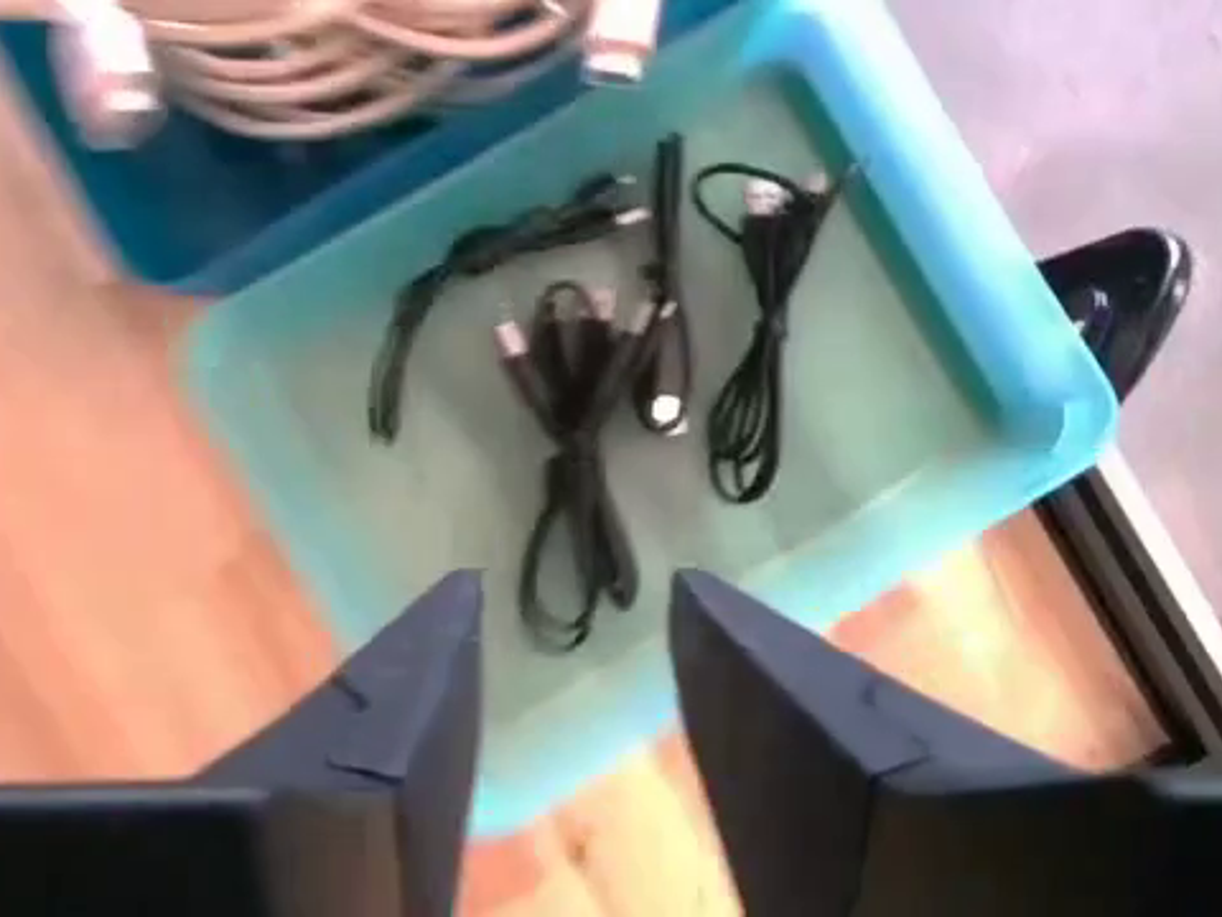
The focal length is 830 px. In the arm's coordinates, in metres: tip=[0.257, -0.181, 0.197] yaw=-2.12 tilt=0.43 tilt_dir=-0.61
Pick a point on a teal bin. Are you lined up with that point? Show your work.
Teal bin: pixel (948, 406)
Spot straight below the gripper: (524, 543)
Error right in the picture: about 0.171 m
Error up in the picture: about 0.054 m
Picture right, in the arm's axes = (cos(yaw), sin(yaw)) = (cos(-2.12), sin(-2.12)) = (-0.522, -0.853)
Picture up, in the arm's axes = (-sin(yaw), cos(yaw)) = (0.853, -0.522)
Move = error right * picture right + error up * picture up = 0.171 * (-0.522, -0.853) + 0.054 * (0.853, -0.522) = (-0.043, -0.174) m
Target = tip + move = (0.257, -0.181) + (-0.043, -0.174) = (0.214, -0.355) m
Length of the move = sqrt((-0.043)^2 + (-0.174)^2) = 0.179 m
Lined up (within 0.02 m)? 0.179 >= 0.02, so no
